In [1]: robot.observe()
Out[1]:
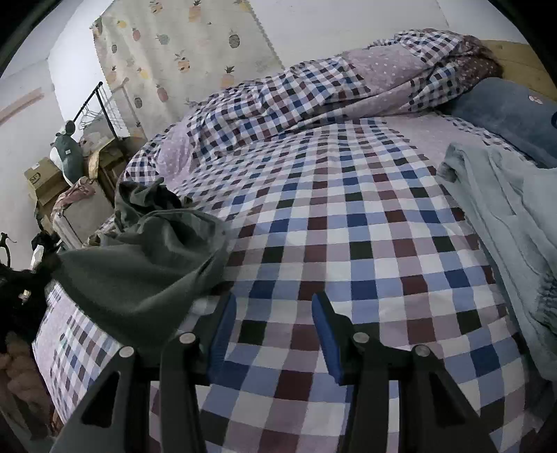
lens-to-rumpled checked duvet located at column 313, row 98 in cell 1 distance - 0.538 m
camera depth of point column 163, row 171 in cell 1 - 0.779 m
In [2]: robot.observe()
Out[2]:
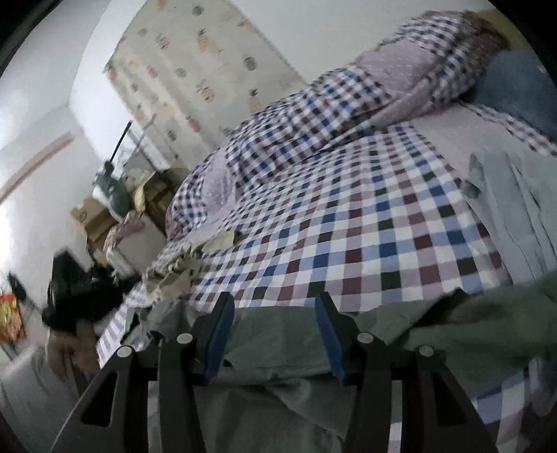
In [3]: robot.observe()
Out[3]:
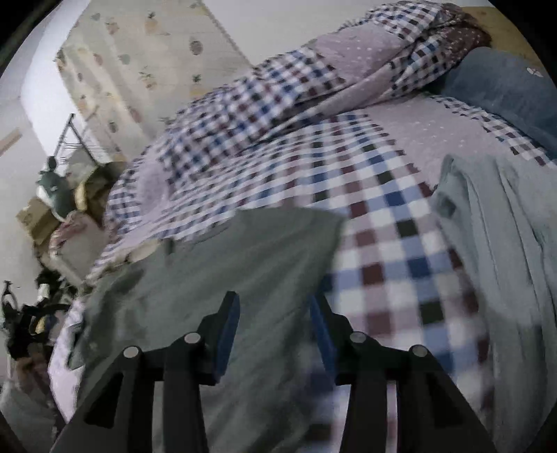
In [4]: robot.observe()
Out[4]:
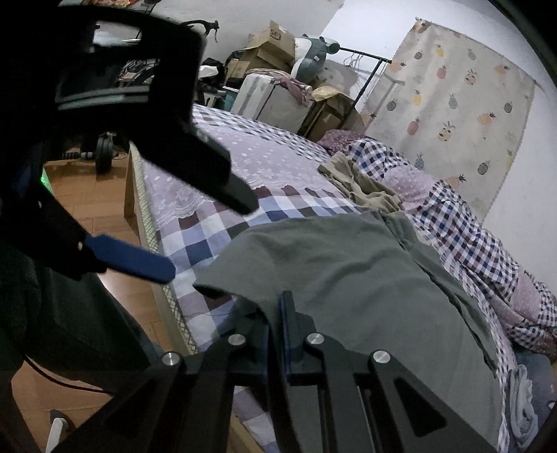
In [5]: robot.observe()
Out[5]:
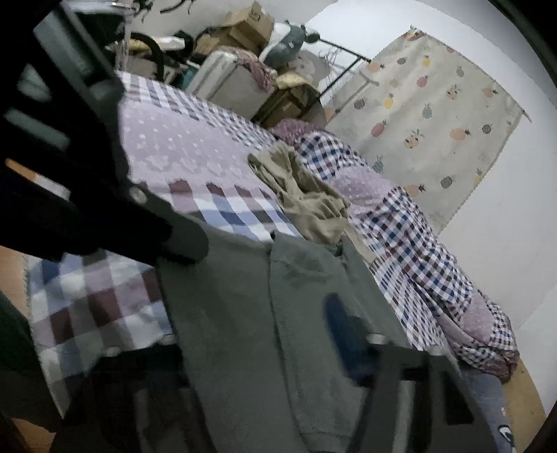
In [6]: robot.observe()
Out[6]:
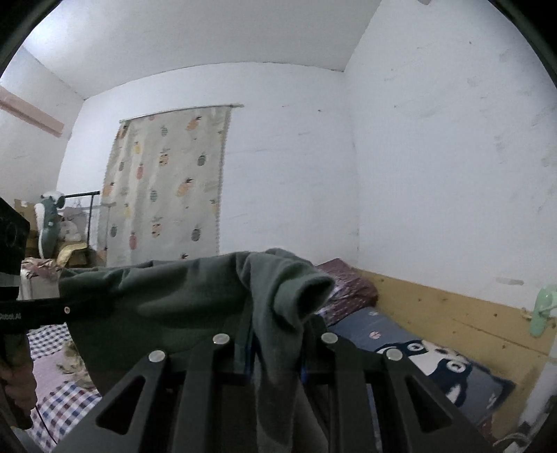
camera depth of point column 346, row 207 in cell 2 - 0.373 m
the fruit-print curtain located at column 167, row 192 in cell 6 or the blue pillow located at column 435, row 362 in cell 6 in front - the blue pillow
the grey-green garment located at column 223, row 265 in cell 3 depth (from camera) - 0.289 m
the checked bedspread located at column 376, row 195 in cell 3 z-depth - 0.253 m
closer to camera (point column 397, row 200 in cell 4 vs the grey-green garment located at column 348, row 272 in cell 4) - the grey-green garment located at column 348, row 272 in cell 4
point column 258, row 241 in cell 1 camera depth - 0.273 m
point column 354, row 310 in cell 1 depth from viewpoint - 0.172 m
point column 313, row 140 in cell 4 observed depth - 1.442 m
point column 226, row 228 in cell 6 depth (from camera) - 1.558 m
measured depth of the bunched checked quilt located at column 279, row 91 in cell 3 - 0.474 m
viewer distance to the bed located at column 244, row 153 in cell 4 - 0.320 m
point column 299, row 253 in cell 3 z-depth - 0.240 m
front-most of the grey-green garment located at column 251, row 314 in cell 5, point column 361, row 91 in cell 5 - the grey-green garment located at column 251, row 314 in cell 5
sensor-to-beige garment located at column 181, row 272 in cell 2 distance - 0.531 m
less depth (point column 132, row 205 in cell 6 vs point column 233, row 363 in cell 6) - point column 233, row 363 in cell 6
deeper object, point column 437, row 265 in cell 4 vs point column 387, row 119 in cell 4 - point column 387, row 119 in cell 4
